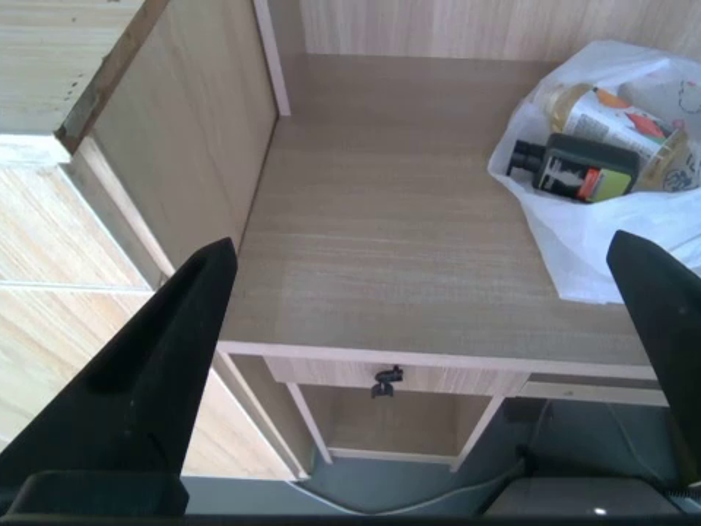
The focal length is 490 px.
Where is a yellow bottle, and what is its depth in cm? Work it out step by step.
Pixel: (595, 116)
Endpoints: (542, 98), (668, 164)
Span in pixels = sqrt((668 - 542)^2 + (164 - 98)^2) = 142 px
Physical span ≈ 15.6 cm
Depth = focal length * physical span / span in pixels = 490 * 15.6 / 142 = 53.8 cm
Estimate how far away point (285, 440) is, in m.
0.77
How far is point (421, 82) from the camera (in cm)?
66.0
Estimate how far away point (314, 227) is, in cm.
52.0
